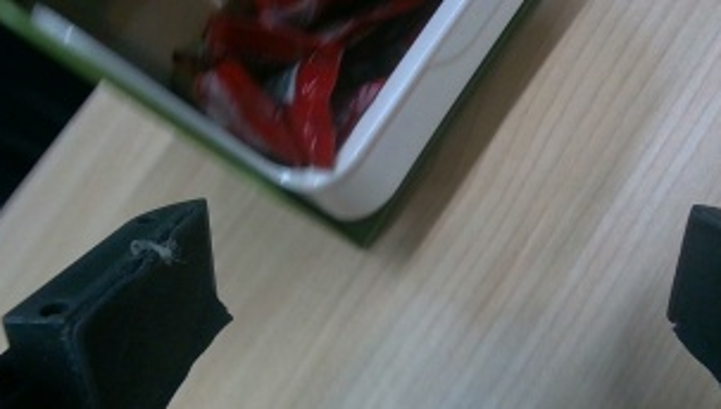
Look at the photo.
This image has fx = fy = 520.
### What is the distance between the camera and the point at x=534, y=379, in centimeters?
Estimated at 13.4 cm.

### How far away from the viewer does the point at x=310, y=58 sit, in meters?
About 0.142 m.

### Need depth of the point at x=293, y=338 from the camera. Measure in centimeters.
Maybe 19.0 cm.

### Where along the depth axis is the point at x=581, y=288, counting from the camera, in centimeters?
13.7 cm, roughly.

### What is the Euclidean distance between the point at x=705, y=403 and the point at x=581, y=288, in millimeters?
The distance is about 39 mm.

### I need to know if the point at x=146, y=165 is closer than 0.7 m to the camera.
yep

